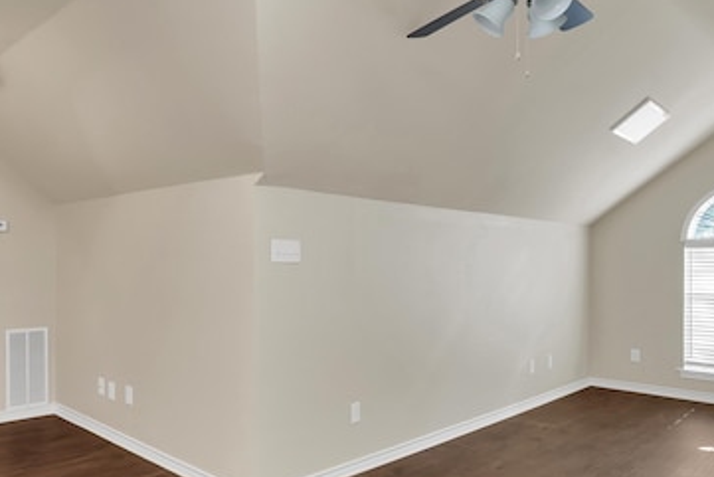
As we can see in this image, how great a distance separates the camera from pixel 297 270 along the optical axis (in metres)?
3.39

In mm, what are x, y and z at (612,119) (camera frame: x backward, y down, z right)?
(-4943, -918, 1941)

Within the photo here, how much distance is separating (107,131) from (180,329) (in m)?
1.41

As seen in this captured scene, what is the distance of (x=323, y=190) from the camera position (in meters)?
3.56

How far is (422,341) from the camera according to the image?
14.3ft

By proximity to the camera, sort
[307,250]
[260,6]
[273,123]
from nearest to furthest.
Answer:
[260,6], [273,123], [307,250]

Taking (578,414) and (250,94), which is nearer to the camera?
(250,94)

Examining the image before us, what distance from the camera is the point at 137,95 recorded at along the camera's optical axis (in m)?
3.10

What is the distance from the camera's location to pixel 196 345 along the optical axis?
3468mm

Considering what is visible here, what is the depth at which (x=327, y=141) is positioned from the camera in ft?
10.5

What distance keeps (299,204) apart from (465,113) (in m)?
1.20

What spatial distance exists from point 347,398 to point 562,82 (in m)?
2.50

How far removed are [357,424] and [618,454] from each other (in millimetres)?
2127

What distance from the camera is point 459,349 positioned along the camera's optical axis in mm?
4792

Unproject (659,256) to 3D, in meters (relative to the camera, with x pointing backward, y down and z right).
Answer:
(-6.94, 0.23, 3.25)

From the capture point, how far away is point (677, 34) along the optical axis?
4172 millimetres

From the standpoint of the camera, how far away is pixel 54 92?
11.2 ft

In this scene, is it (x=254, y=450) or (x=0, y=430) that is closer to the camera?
(x=254, y=450)

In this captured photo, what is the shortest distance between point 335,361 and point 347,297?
423 millimetres

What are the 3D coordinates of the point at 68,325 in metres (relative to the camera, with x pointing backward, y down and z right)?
(-4.71, 0.80, -2.66)

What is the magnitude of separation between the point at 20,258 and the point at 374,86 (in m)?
3.66

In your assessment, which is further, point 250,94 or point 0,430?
point 0,430

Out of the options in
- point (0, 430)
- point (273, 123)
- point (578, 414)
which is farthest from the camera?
point (578, 414)
